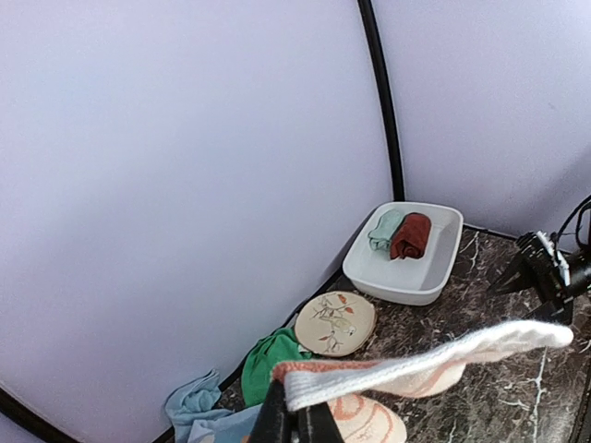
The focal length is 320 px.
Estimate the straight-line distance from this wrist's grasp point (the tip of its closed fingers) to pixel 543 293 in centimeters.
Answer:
39.7

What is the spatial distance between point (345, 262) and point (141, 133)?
0.575m

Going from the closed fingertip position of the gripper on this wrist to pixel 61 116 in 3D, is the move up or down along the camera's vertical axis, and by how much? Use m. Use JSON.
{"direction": "up", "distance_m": 0.210}

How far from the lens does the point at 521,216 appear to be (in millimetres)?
791

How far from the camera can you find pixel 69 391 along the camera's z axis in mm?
442

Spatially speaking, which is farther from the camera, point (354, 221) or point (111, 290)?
point (354, 221)

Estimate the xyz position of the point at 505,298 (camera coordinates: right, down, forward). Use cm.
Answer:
(53.6, 18.7, 63.7)

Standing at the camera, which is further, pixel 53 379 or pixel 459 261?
pixel 459 261

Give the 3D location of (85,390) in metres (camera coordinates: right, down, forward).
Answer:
(-0.390, 0.324, 0.464)

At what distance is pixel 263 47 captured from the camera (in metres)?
0.589

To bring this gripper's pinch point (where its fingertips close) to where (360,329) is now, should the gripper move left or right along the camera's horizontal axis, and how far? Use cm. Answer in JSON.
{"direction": "right", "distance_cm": 16.8}

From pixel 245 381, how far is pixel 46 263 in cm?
47.9

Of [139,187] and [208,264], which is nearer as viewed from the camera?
[139,187]

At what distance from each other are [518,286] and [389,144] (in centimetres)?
72.9

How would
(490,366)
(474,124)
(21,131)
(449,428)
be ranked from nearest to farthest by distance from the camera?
(21,131), (449,428), (490,366), (474,124)

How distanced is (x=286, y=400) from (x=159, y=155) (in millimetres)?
504

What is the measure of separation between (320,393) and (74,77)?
1.664ft

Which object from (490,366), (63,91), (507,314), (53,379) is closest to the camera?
(63,91)

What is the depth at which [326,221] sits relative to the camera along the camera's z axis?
2.797 feet

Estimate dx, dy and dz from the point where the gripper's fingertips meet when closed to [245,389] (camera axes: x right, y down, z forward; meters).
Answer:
(-0.096, 0.311, 0.534)

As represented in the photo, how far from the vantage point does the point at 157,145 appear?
19.39 inches

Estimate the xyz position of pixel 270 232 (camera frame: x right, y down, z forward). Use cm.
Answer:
(-4.0, 2.1, 71.6)

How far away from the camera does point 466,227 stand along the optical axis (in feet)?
2.933

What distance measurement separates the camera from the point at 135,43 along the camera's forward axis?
0.414 meters

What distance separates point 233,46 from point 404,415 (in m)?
0.788

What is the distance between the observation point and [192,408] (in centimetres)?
59.7

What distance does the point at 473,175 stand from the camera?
0.856 metres
